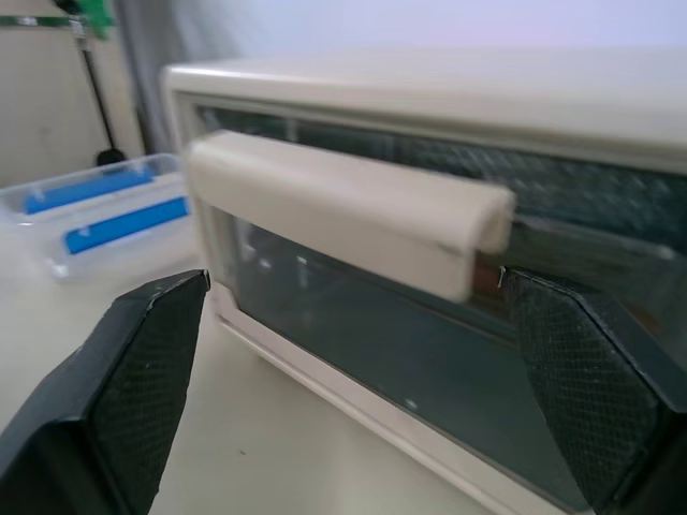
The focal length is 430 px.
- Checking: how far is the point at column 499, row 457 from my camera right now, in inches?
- That's 7.0 in.
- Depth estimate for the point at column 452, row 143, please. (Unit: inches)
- The depth is 5.4 in.
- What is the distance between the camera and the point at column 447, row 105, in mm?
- I'd say 130 mm.
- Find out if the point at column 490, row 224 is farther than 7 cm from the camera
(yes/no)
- Yes.
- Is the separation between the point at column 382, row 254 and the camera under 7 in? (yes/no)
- Yes.
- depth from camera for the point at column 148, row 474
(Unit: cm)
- About 6.8 cm from the camera.
